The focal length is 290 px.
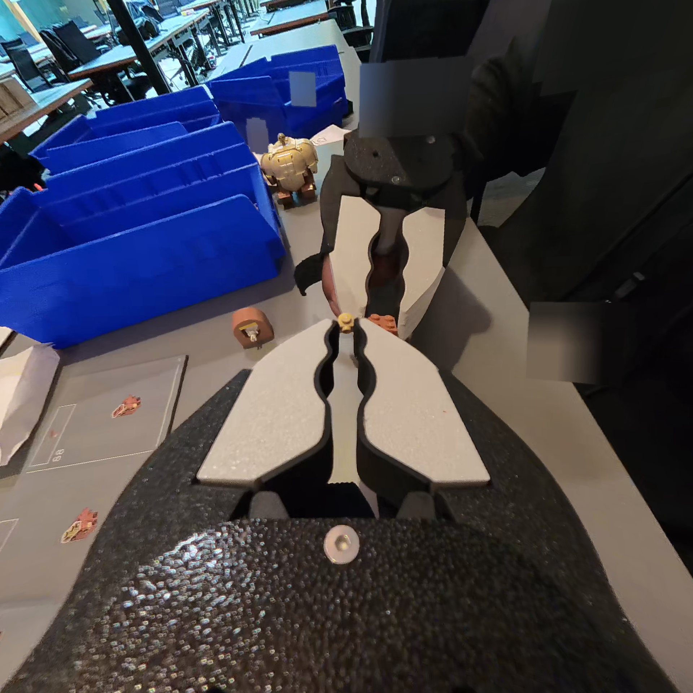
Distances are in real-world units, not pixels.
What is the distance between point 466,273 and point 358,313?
181 mm

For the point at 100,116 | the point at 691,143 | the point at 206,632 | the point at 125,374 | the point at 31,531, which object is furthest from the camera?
the point at 100,116

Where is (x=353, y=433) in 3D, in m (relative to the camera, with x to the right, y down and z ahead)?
(0.005, 0.066, 0.219)

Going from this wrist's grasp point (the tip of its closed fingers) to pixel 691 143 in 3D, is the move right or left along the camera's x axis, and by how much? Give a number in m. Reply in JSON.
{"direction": "right", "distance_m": 0.206}

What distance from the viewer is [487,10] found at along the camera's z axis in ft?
0.967

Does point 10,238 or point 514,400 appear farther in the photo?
point 10,238

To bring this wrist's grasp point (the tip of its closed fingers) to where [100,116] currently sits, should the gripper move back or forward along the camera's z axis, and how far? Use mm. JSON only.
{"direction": "forward", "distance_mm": 491}

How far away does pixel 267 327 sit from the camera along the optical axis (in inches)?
10.90

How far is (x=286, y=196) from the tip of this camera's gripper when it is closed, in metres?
0.351

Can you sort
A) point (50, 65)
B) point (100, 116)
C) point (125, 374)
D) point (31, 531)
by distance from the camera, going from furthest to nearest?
1. point (50, 65)
2. point (100, 116)
3. point (125, 374)
4. point (31, 531)

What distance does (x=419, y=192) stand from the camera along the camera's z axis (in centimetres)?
18.7

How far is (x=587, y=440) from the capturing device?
19.1 centimetres

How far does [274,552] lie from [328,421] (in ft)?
0.107

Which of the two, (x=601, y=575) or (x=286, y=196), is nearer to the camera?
(x=601, y=575)

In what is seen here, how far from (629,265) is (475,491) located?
0.821ft

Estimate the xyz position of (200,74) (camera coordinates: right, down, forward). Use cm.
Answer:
(-218.1, -407.2, 435.3)

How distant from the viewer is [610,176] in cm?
22.1

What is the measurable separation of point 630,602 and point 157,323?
1.408 feet

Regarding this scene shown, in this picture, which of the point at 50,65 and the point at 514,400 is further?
the point at 50,65

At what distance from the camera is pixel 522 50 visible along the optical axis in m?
0.286

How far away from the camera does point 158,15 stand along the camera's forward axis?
12.973 ft

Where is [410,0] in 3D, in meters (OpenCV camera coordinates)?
(0.027, -0.145, 0.122)

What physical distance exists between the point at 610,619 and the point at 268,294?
32.7cm

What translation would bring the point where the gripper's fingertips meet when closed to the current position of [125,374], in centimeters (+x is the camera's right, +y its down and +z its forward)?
(-21.8, 3.8, 14.6)

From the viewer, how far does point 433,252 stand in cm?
17.8

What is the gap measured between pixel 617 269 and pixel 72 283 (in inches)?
18.18

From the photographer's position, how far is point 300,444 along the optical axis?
70mm
